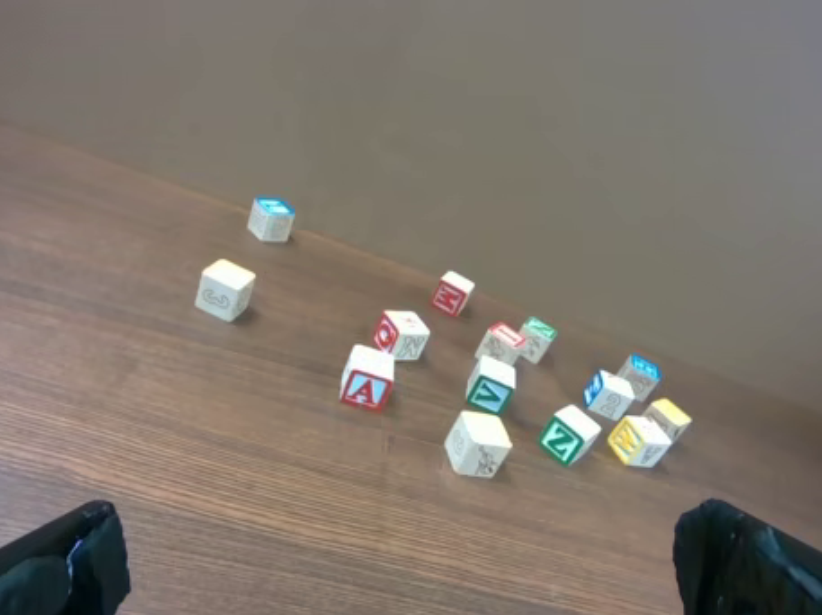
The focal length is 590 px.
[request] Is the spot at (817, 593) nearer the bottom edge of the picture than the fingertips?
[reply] Yes.
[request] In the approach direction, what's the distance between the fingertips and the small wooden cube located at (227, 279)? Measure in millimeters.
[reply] 310 mm.
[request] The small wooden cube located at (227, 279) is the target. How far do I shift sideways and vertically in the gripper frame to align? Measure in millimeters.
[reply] Left by 129 mm, down by 79 mm.
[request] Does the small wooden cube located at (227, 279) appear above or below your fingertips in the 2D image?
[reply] Above.
